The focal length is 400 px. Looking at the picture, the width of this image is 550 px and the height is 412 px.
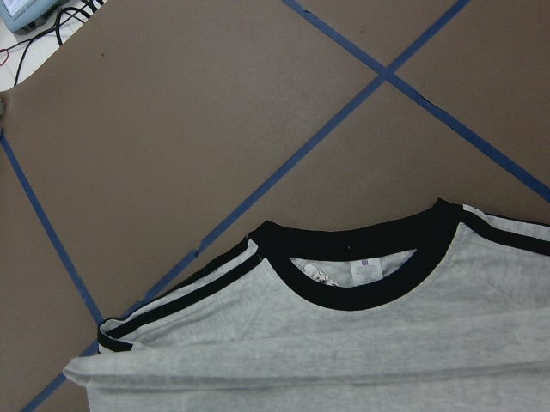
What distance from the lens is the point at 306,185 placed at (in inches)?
15.49

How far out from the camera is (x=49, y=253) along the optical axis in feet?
1.528

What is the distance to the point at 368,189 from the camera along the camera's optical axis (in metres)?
0.373

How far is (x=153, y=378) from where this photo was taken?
14.91 inches

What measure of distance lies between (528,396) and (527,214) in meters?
0.140

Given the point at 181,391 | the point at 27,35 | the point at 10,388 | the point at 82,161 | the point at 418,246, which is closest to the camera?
the point at 418,246

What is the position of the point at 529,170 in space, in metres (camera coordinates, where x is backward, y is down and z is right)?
(-0.335, -0.029, 0.214)

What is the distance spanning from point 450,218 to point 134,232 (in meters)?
0.321

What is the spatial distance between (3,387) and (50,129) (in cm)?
31.7

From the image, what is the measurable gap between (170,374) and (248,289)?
0.356 ft

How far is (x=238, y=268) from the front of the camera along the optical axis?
38.6 cm

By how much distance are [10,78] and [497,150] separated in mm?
845

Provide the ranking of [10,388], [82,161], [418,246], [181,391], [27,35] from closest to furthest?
[418,246], [181,391], [10,388], [82,161], [27,35]

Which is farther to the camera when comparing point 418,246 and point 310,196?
point 310,196

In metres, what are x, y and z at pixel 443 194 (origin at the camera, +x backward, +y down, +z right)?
(-0.351, -0.009, 0.147)

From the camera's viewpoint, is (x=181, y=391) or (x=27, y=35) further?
(x=27, y=35)

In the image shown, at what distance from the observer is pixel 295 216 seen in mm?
387

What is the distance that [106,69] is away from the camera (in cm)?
53.3

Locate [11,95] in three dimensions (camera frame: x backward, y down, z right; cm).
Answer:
(-57.4, -15.8, -38.3)

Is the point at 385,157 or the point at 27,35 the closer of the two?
the point at 385,157

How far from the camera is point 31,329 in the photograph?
0.441 metres

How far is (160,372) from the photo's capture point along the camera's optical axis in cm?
37.8

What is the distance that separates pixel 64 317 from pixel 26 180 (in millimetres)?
198
